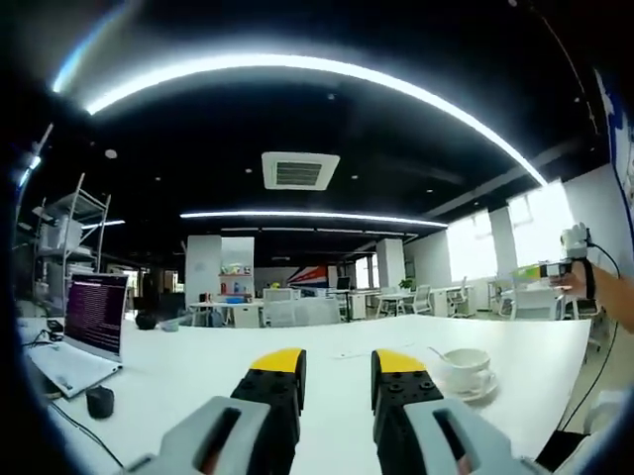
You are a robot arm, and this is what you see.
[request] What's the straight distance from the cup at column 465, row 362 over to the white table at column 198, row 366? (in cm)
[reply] Roughly 65 cm
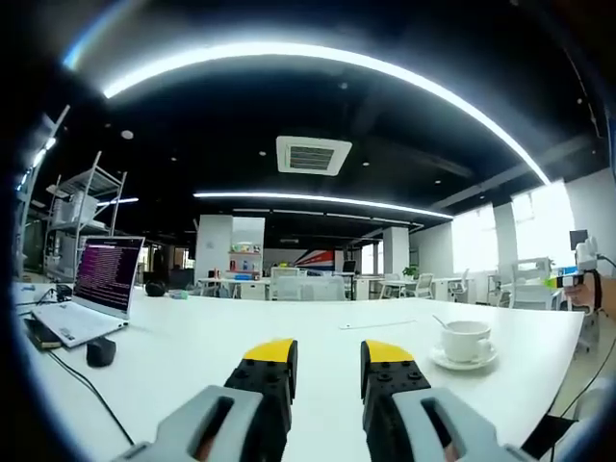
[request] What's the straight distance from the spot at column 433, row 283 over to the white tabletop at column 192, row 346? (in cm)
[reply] Roughly 439 cm
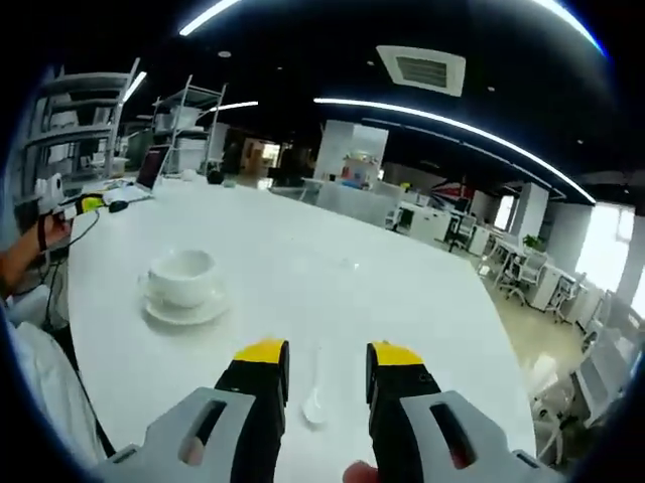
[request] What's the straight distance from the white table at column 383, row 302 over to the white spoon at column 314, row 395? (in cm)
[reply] Roughly 26 cm
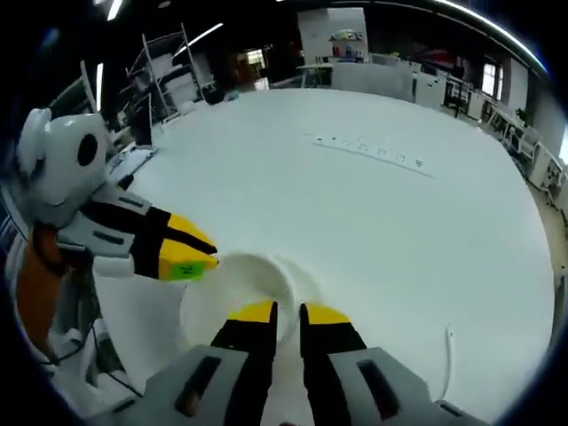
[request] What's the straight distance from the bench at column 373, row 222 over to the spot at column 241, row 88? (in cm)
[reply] Roughly 585 cm
